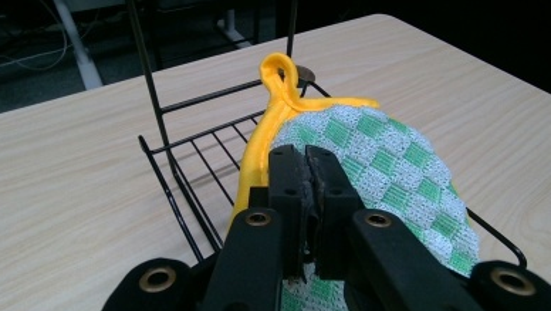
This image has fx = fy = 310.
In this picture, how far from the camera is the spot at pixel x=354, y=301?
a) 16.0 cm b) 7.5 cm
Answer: b
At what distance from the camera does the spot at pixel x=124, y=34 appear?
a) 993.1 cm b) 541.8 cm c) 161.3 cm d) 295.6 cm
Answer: c
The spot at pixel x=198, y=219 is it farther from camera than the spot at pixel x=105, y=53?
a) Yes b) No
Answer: b
